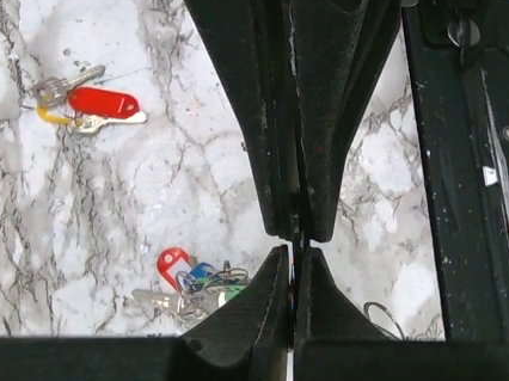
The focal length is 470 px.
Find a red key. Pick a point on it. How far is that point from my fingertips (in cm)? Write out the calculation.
Where the fingertips would meet: pixel (298, 260), depth ≈ 14.9 cm
Red key: pixel (85, 99), depth ≈ 34.3 cm
Ahead = object depth - fingertip depth = 34.3 - 14.9 = 19.4 cm
Right of the fingertips ≈ -16.6 cm
Down from the fingertips ≈ -9.3 cm
Straight-line distance = √(ahead² + right² + down²) = √(19.4² + (-16.6)² + (-9.3)²) = 27.2 cm
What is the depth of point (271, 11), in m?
0.101
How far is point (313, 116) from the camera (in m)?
0.113
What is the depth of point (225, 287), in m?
0.332
